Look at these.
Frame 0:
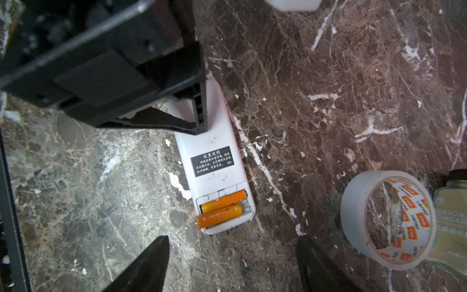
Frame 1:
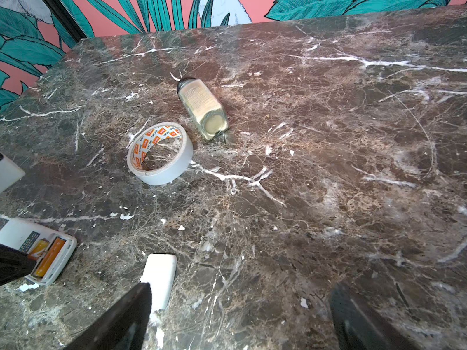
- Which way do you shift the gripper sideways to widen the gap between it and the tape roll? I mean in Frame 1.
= right
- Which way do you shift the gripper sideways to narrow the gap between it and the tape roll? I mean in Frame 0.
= right
